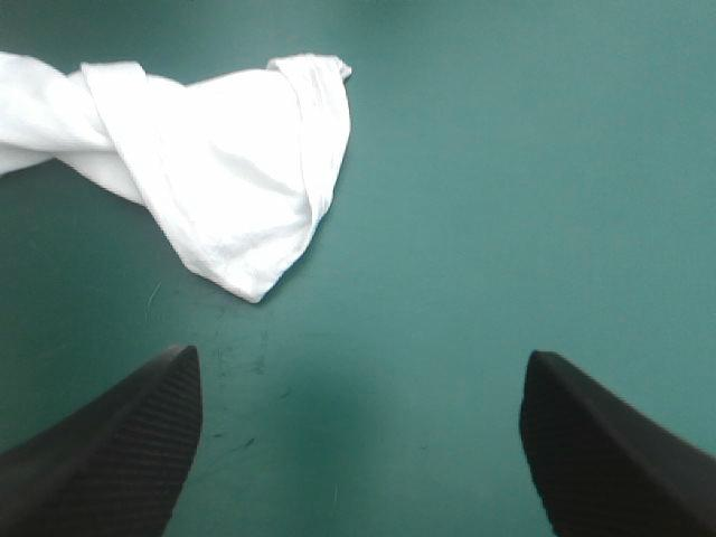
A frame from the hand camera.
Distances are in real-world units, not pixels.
how far away is point x=528, y=415 from point x=622, y=317
~0.274 metres
How far is point x=576, y=25 from me, looking through this camera?
~0.416 metres
Estimate the distance between the camera and point x=528, y=415.
~0.118 metres
Find the distance between point x=79, y=384 and the camera.
~0.324 metres
Estimate how far from the lens point x=192, y=471 is.
~0.317 metres
